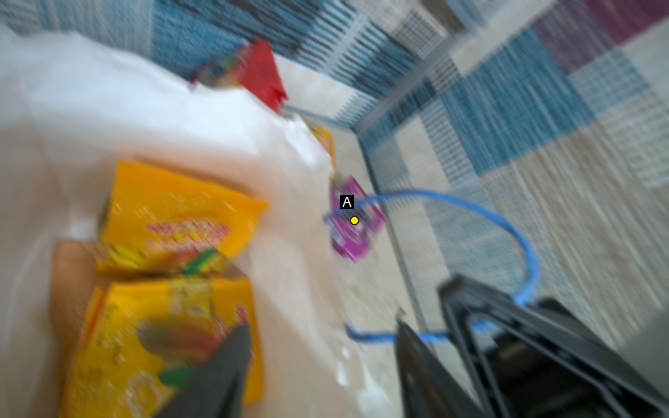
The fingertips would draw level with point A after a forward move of fifteen inches.
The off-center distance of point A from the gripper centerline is three inches right.
